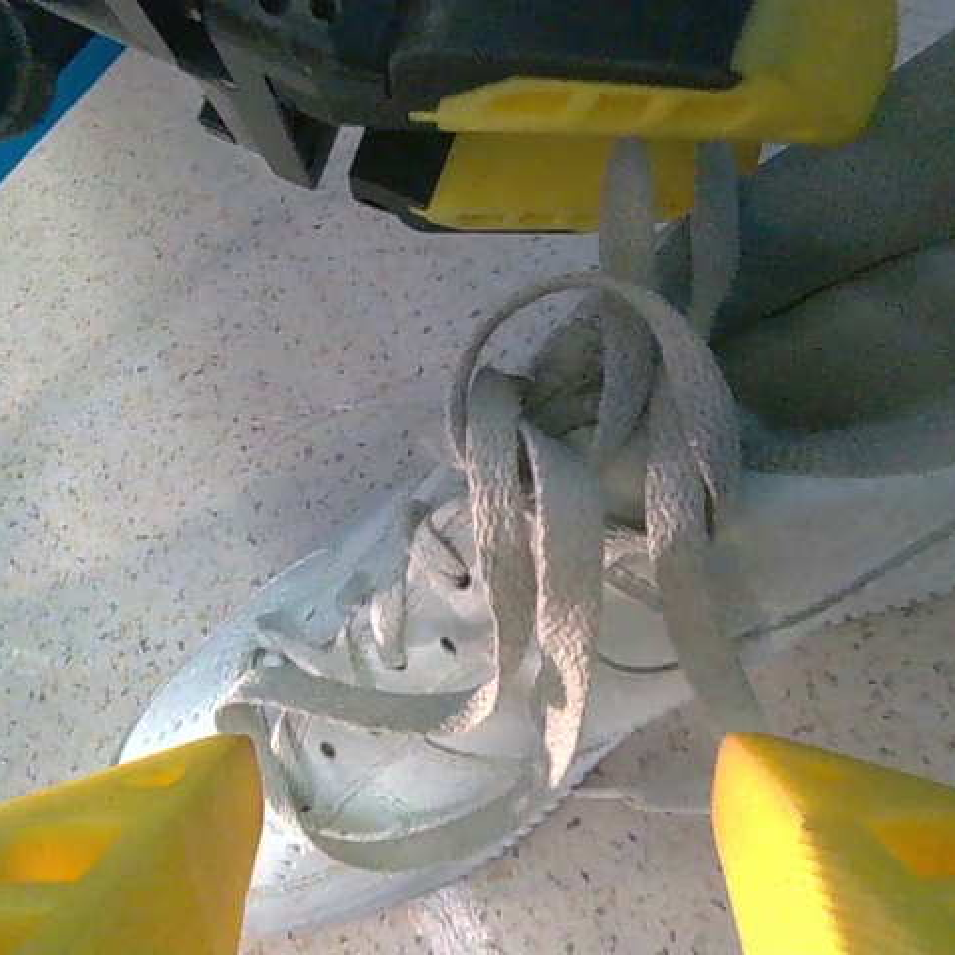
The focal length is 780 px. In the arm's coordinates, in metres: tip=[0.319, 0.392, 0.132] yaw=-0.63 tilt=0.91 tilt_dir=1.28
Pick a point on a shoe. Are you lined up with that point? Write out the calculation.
Shoe: pixel (587, 575)
Spot straight below the gripper: (672, 787)
Offset right in the image ≈ 0.011 m (as if seen from straight overhead; perspective puts the point's pixel left of the landing spot)
Offset up in the image ≈ 0.025 m
Image right, in the arm's axes = (cos(yaw), sin(yaw)) = (cos(-0.63), sin(-0.63)) = (0.808, -0.589)
Image up, in the arm's axes = (-sin(yaw), cos(yaw)) = (0.589, 0.808)
Move = offset right × image right + offset up × image up = 0.011 × (0.808, -0.589) + 0.025 × (0.589, 0.808) = (0.024, 0.014) m
Goal = tip + move = (0.319, 0.392) + (0.024, 0.014) = (0.343, 0.406) m
Distance to move = √(0.024² + 0.014²) = 0.028 m
Lined up (within 0.02 m)? 0.028 ≥ 0.02, so no
